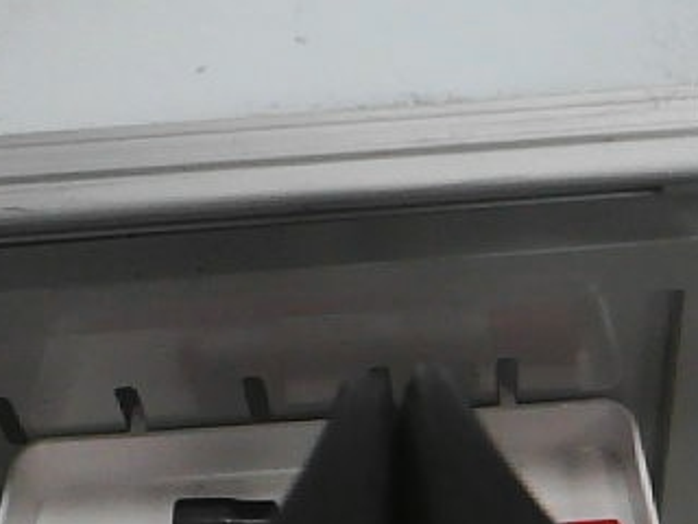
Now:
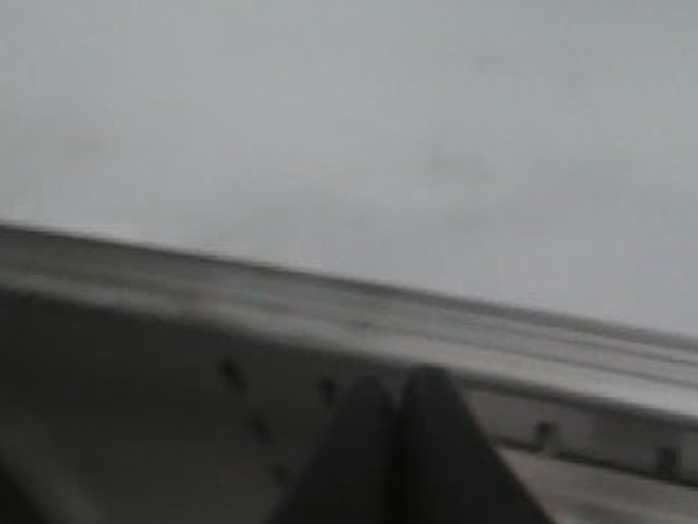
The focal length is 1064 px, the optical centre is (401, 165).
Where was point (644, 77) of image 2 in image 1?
out of view
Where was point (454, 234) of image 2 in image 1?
out of view
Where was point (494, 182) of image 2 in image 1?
out of view
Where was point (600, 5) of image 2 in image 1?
out of view
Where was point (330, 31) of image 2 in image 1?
out of view
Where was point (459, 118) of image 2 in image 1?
out of view
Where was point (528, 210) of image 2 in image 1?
out of view
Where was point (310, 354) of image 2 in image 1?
out of view
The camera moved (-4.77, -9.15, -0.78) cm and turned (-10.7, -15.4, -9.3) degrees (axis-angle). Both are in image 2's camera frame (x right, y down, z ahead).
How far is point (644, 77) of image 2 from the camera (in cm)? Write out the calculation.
Same point in image 1: out of view, so can't triangulate
Depth ≈ 24.1 cm
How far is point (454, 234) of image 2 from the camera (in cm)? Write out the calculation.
Same point in image 1: out of view, so can't triangulate
Depth ≈ 25.1 cm
